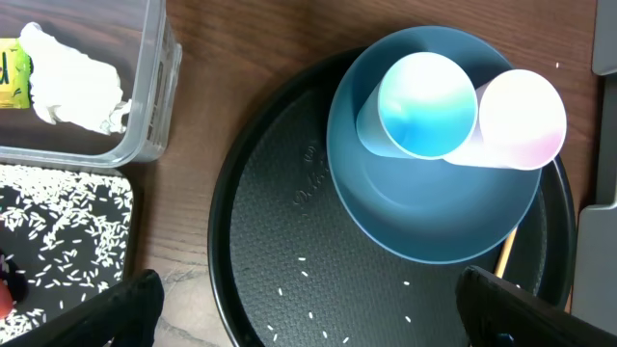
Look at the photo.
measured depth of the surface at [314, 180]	290 mm
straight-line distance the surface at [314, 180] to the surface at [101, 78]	189 mm
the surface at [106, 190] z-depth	256 mm
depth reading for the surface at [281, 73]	293 mm
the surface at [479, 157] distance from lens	257 mm
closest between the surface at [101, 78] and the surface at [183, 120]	The surface at [101, 78]
